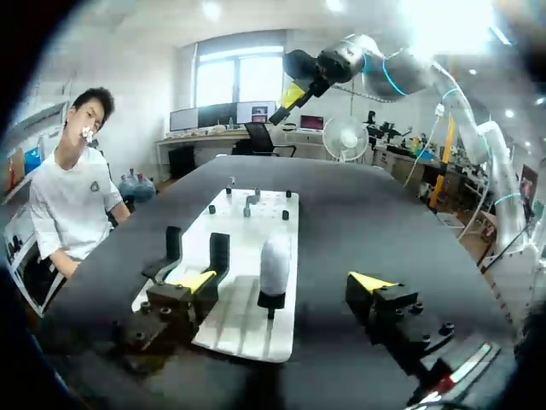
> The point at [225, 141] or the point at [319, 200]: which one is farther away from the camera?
point at [225, 141]
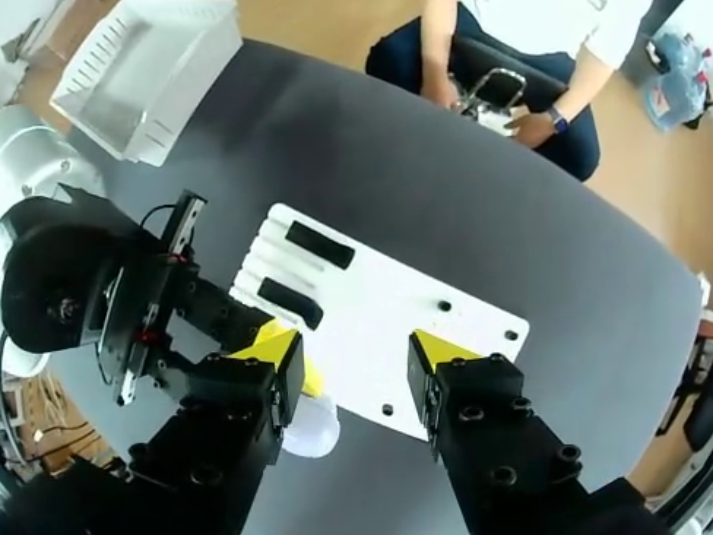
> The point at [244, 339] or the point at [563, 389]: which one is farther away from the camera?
point at [563, 389]
